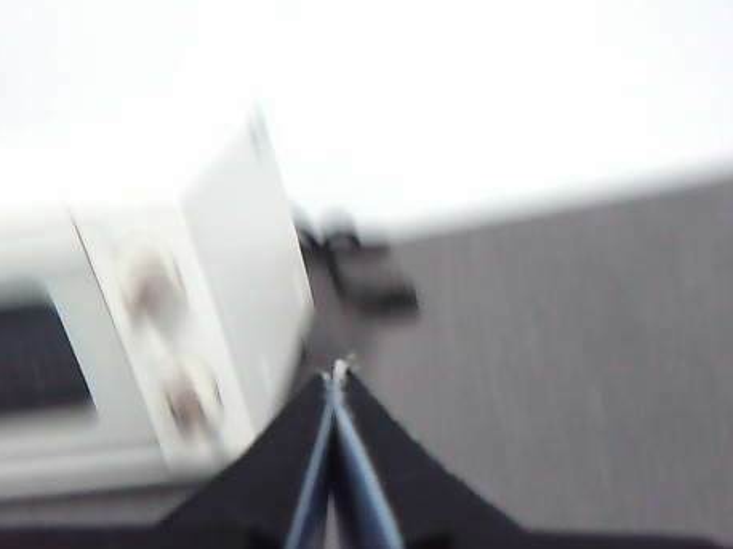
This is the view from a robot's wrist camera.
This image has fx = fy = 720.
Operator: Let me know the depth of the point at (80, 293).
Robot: 41.8 cm
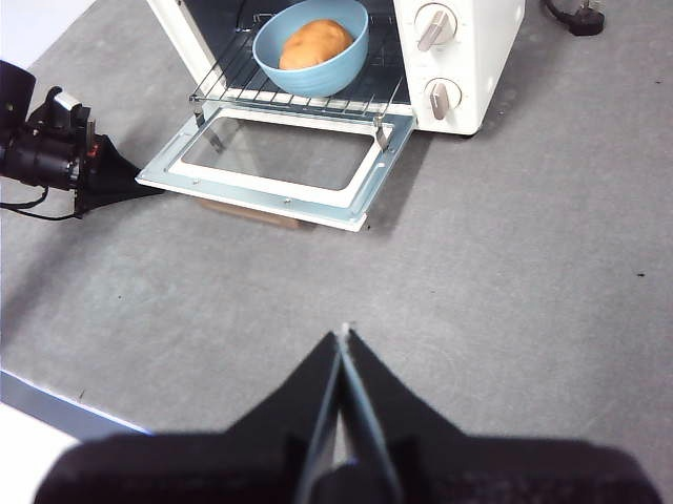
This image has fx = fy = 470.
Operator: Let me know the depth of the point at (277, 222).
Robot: 53.2 cm
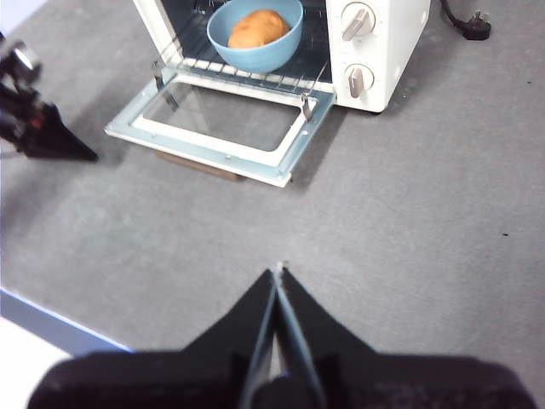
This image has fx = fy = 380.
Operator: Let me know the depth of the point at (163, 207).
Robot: 51.4 cm
